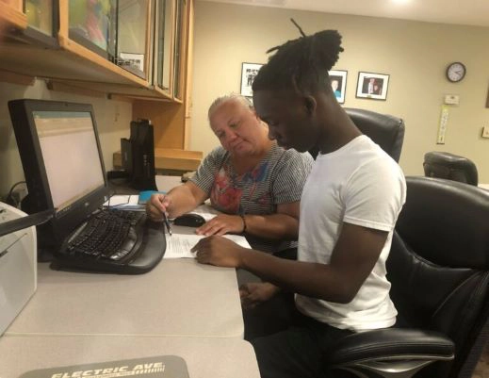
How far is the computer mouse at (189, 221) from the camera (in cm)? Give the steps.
Edges: (174, 219), (205, 222)
Physical size ≈ 11.1 cm
Size in pixels = √((205 - 174)² + (222 - 219)²) = 31 px
Focal length ≈ 370 px
Depth = focal length × physical size / size in pixels = 370 × 11.1 / 31 = 132.5 cm
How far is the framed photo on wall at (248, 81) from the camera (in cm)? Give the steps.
Edges: (253, 63), (242, 95)
Physical size ≈ 37.6 cm
Size in pixels = √((253 - 242)² + (95 - 63)²) = 34 px
Depth = focal length × physical size / size in pixels = 370 × 37.6 / 34 = 409.2 cm
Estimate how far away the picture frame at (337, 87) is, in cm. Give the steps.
Edges: (341, 70), (340, 103)
Physical size ≈ 36.9 cm
Size in pixels = √((341 - 340)² + (103 - 70)²) = 33 px
Depth = focal length × physical size / size in pixels = 370 × 36.9 / 33 = 413.7 cm
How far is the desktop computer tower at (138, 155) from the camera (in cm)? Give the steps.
Edges: (136, 120), (140, 191)
Physical size ≈ 35.6 cm
Size in pixels = √((140 - 136)² + (191 - 120)²) = 71 px
Depth = focal length × physical size / size in pixels = 370 × 35.6 / 71 = 185.5 cm
